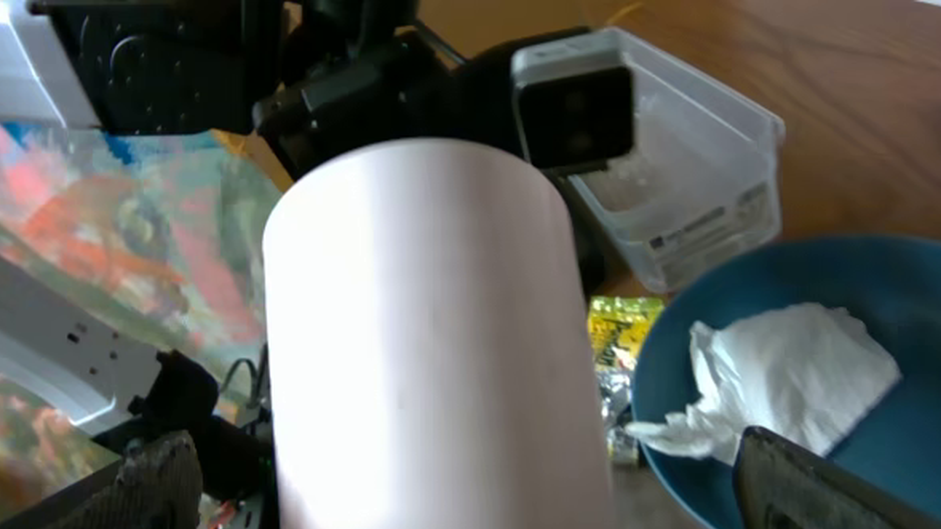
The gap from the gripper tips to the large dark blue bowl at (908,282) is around 32.1 centimeters.
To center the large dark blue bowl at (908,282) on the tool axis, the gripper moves 24.8 centimeters to the right and 4.9 centimeters down.
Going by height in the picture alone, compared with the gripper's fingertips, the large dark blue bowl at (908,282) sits higher.
